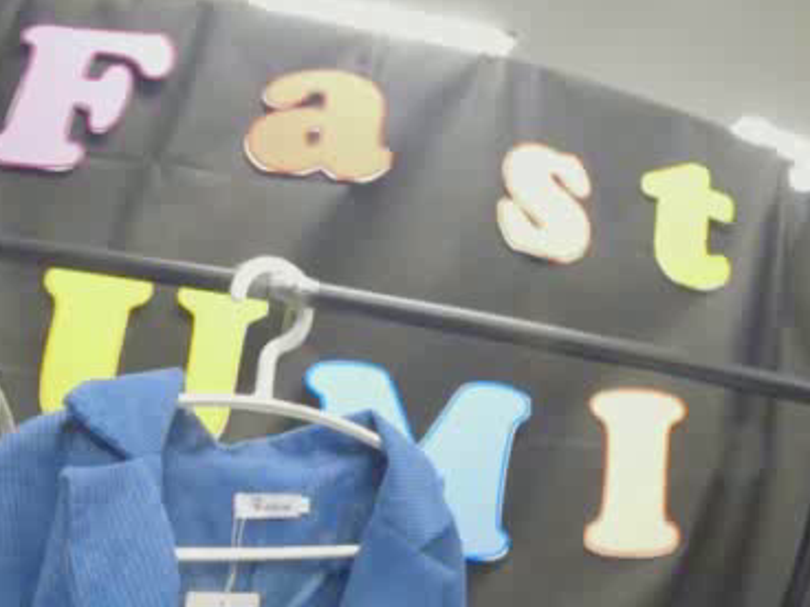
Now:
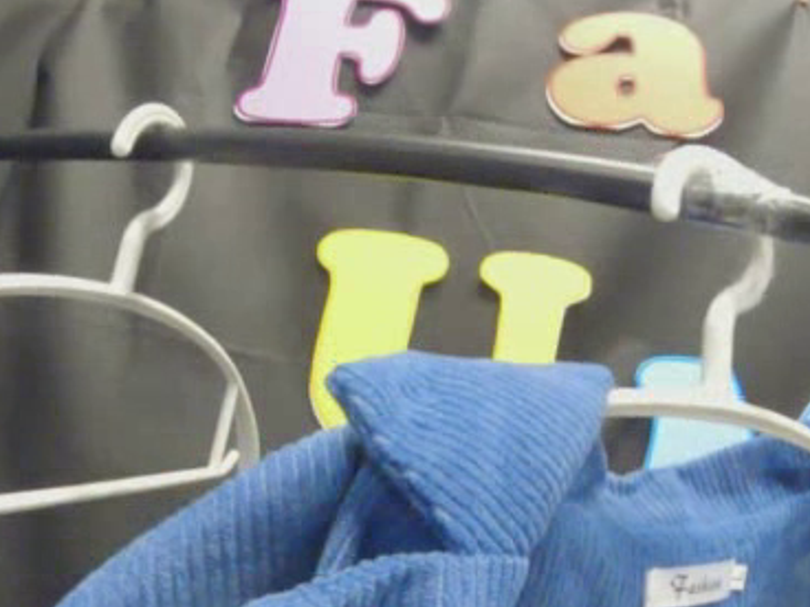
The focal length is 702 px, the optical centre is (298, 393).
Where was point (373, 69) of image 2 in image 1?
[100, 120]
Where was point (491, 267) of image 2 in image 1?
[186, 294]
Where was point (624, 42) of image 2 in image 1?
[317, 98]
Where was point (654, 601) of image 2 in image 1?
[242, 512]
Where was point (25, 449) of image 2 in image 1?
out of view
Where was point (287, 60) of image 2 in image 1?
[28, 109]
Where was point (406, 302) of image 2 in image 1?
[116, 322]
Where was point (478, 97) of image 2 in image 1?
[187, 146]
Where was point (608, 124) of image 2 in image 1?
[293, 170]
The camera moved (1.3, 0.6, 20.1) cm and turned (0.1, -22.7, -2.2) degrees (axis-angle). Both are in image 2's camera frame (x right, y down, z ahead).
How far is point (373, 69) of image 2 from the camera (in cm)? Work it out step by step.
Match in image 1: (100, 120)
Lens distortion: too large to triangulate
Depth by eye ≈ 92.1 cm
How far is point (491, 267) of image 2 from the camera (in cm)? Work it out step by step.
Match in image 1: (186, 294)
Lens distortion: too large to triangulate
Depth by eye ≈ 82.4 cm
